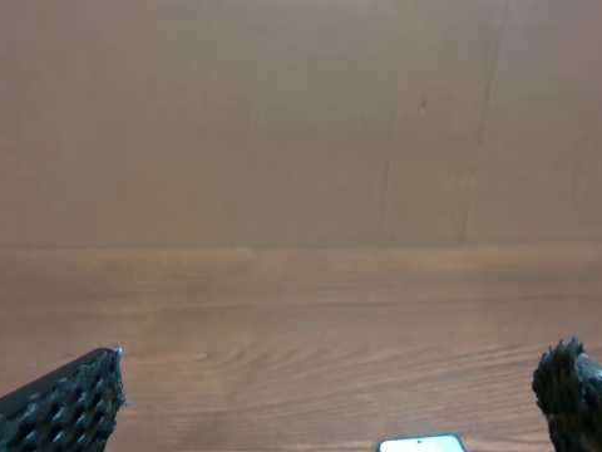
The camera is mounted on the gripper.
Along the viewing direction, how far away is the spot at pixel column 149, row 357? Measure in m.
0.468 m.

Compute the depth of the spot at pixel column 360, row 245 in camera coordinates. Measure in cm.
70.3 cm.

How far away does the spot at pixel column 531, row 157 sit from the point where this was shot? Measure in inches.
25.7 in.

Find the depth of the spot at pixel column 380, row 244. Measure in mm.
708 mm.

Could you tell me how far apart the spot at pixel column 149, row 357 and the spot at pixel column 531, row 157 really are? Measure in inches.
25.1 in.

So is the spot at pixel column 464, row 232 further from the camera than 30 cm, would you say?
Yes.

